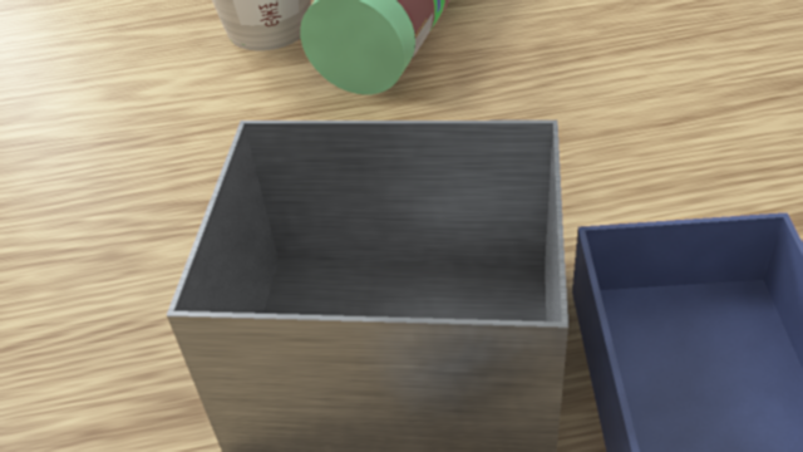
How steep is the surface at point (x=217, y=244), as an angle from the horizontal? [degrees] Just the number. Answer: 90
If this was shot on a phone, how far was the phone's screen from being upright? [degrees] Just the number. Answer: 44
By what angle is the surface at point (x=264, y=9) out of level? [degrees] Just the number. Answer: 84
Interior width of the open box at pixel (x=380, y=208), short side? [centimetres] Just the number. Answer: 9
